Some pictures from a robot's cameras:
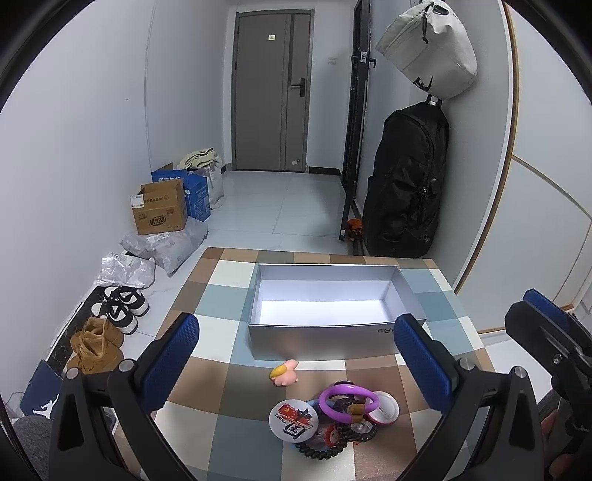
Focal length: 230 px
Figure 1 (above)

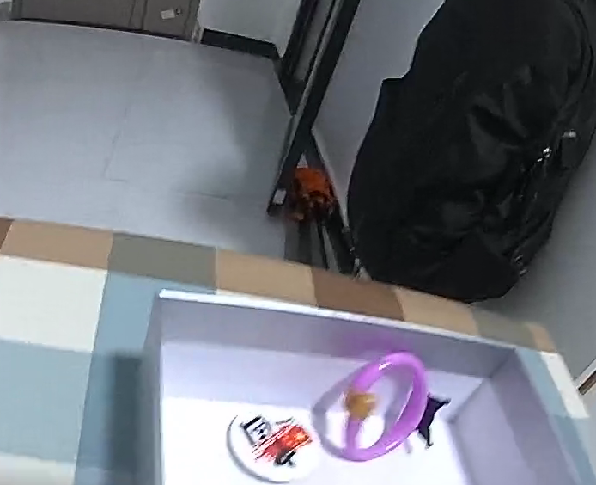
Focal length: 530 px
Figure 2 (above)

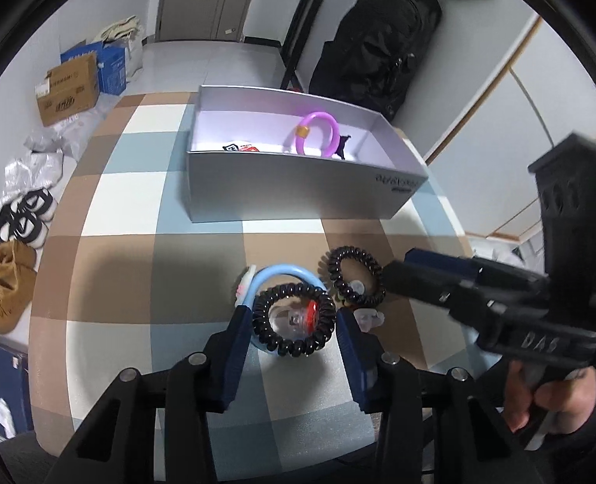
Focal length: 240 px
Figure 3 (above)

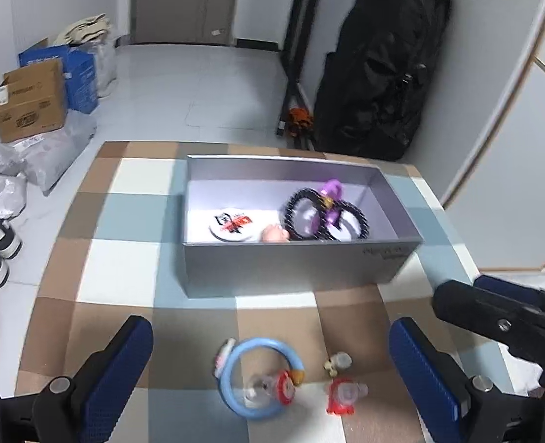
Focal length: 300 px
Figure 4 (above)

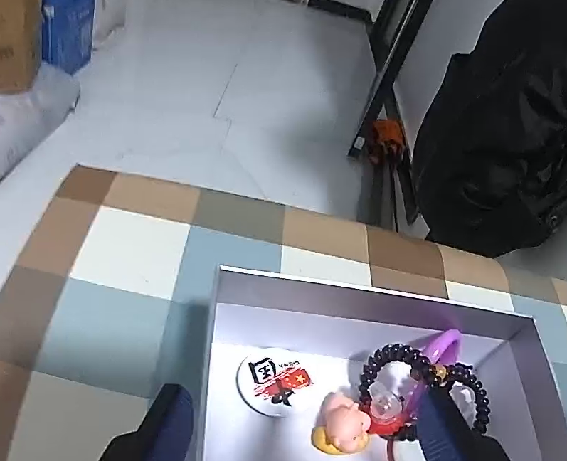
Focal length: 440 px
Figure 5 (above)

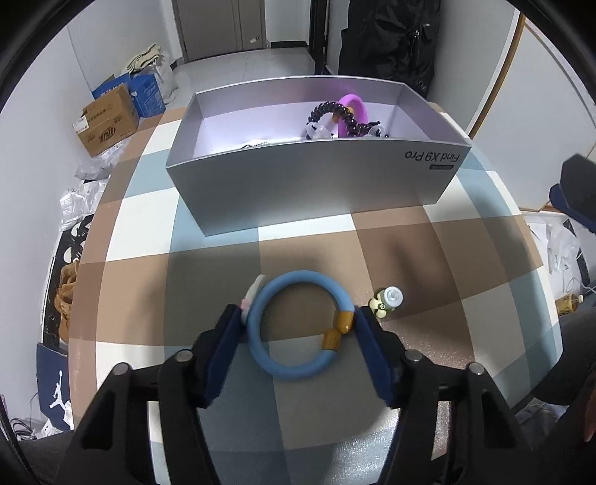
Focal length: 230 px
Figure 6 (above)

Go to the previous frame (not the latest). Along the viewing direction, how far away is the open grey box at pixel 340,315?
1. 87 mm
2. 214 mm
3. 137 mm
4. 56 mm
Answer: 2
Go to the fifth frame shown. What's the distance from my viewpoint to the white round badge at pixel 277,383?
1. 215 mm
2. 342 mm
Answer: 1
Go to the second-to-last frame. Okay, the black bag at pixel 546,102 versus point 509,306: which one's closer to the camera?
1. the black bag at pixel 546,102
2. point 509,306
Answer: 2
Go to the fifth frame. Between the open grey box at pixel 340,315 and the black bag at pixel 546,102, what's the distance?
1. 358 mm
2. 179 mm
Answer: 1
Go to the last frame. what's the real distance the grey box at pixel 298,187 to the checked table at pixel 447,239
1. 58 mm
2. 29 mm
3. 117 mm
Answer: 3
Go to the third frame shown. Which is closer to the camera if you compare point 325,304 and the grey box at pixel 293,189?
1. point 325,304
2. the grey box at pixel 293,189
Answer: 1
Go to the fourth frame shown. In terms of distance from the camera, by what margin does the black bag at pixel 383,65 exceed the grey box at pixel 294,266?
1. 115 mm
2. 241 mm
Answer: 2
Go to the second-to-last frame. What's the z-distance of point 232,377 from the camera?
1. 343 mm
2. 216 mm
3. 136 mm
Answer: 2
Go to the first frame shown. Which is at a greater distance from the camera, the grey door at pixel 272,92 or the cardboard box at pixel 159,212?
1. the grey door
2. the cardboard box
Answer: 1
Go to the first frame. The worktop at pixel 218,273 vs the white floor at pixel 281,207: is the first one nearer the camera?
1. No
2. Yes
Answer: 2
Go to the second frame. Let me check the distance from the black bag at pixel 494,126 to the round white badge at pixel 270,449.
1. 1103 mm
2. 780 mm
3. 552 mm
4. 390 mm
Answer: 4
